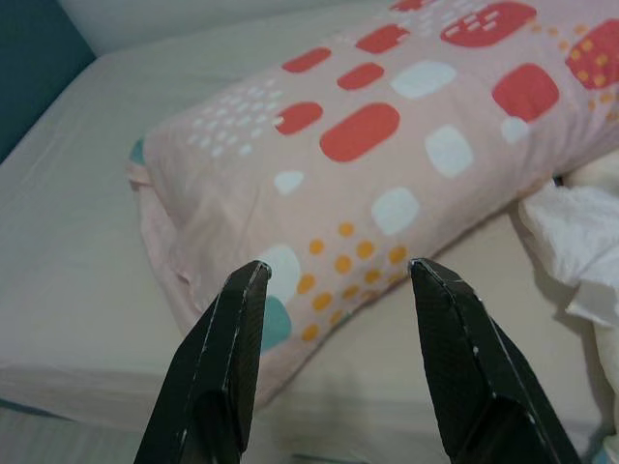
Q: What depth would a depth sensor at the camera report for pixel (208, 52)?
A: About 0.858 meters from the camera.
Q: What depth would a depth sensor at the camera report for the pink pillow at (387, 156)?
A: About 0.335 meters from the camera.
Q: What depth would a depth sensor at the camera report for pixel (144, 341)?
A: About 0.447 meters from the camera.
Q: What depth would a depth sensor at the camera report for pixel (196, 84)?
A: About 0.793 meters from the camera.
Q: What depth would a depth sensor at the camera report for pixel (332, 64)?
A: About 0.429 meters from the camera.
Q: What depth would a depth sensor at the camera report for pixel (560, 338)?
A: About 0.349 meters from the camera.
